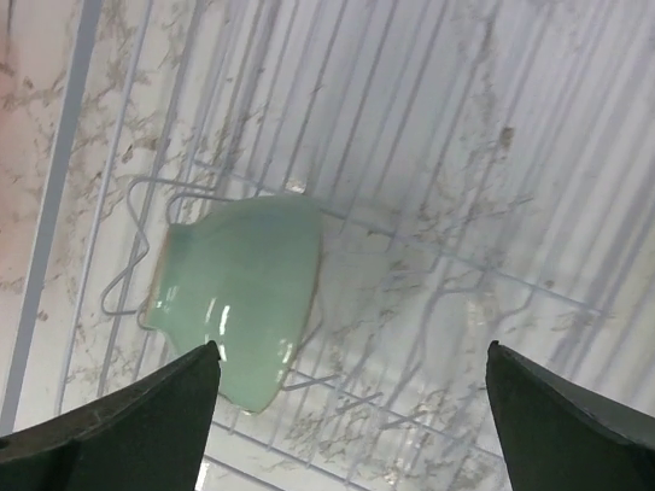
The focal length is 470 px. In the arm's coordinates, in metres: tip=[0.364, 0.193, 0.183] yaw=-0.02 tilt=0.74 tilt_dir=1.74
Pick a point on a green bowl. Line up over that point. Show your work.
Green bowl: pixel (233, 302)
Spot straight below the gripper: (398, 286)
Error right in the image ~ -0.062 m
Error up in the image ~ 0.009 m (measured in the arm's xy plane; from this camera angle, the point appears below the landing spot)
Image right, in the arm's axes = (cos(yaw), sin(yaw)) = (cos(-0.02), sin(-0.02)) = (1.000, -0.020)
Image up, in the arm's axes = (-sin(yaw), cos(yaw)) = (0.020, 1.000)
Move = error right * image right + error up * image up = -0.062 * (1.000, -0.020) + 0.009 * (0.020, 1.000) = (-0.062, 0.010) m
Goal = tip + move = (0.364, 0.193) + (-0.062, 0.010) = (0.302, 0.203) m
Distance to move = sqrt((-0.062)**2 + 0.010**2) = 0.063 m
Lined up before moving (within 0.02 m)? 0.063 >= 0.02, so no
